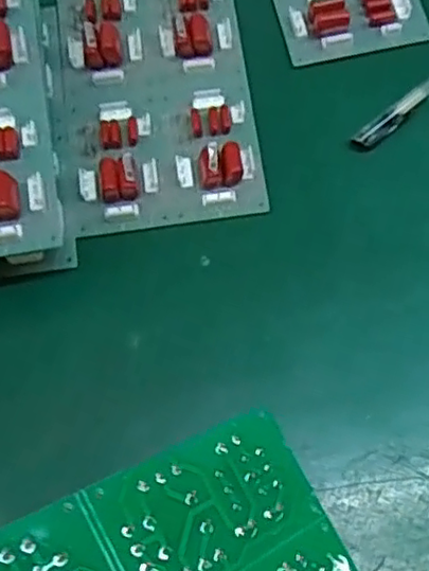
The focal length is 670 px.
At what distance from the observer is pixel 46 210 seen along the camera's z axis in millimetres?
377

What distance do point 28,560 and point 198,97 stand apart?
30.0 cm

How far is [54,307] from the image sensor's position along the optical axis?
0.398m

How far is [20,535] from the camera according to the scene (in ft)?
0.792

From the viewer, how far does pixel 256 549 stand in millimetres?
275

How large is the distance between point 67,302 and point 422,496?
0.227 meters

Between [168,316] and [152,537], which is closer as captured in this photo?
[152,537]

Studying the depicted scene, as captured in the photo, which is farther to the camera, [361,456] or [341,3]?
[341,3]

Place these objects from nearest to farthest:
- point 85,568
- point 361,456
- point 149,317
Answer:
point 85,568
point 361,456
point 149,317

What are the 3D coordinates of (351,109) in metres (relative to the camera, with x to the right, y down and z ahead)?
(0.087, -0.111, 0.437)

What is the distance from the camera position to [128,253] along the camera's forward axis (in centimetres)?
41.1

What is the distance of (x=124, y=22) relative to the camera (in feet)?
1.553

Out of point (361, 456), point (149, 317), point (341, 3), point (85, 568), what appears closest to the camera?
point (85, 568)

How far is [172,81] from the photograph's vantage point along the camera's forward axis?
453 millimetres

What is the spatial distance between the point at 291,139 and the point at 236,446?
21.6 cm

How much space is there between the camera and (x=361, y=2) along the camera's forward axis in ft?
1.514

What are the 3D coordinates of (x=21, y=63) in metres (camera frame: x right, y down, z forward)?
(-0.110, -0.127, 0.413)

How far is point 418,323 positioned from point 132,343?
0.544 feet

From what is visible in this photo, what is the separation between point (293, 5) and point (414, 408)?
282 millimetres

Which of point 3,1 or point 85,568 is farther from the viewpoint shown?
point 3,1

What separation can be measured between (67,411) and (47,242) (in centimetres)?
9.2

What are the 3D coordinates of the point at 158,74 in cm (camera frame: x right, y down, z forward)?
(-3.5, -13.5, 45.5)

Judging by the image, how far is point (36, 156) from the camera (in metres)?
0.390
